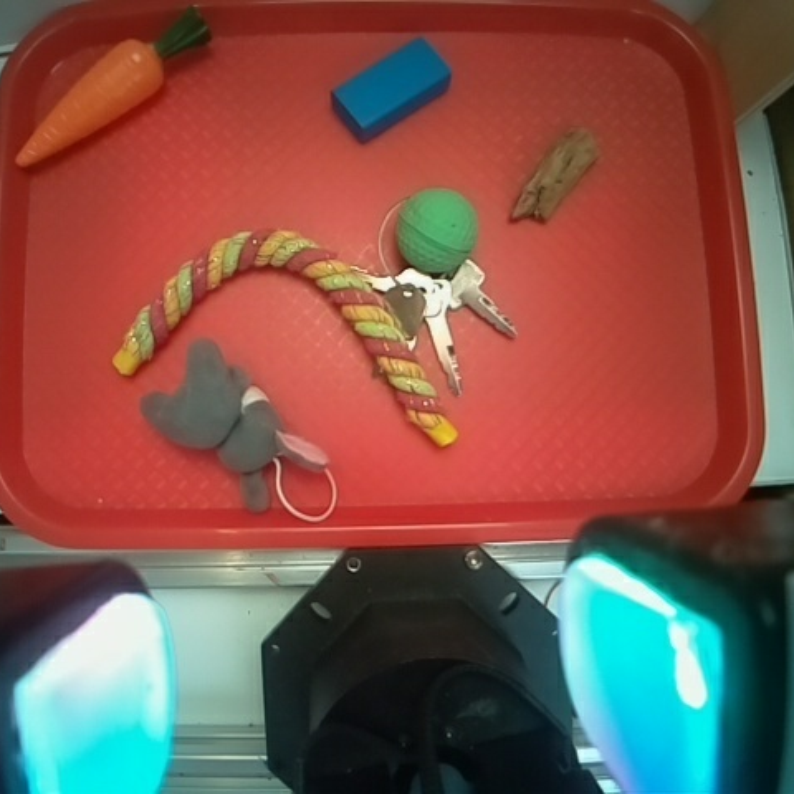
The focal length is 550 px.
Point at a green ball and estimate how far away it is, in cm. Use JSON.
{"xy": [440, 229], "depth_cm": 26.0}
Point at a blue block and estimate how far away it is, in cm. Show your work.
Location: (391, 86)
Endpoints: (343, 120), (440, 57)
Size in pixels = √((440 - 343)² + (120 - 57)²) = 116 px
Real size ≈ 6.3 cm
Depth = focal length × real size / size in pixels = 550 × 6.3 / 116 = 29.9 cm
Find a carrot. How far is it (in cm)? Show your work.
Location: (103, 98)
Endpoints: (93, 65), (125, 113)
Size in pixels = √((125 - 93)² + (113 - 65)²) = 58 px
Real size ≈ 2.9 cm
Depth = focal length × real size / size in pixels = 550 × 2.9 / 58 = 27.5 cm
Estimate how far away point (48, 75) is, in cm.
29.8
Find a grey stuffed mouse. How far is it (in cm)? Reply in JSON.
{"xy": [220, 416], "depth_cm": 24.7}
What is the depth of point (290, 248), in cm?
27.2
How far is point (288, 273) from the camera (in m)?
0.285
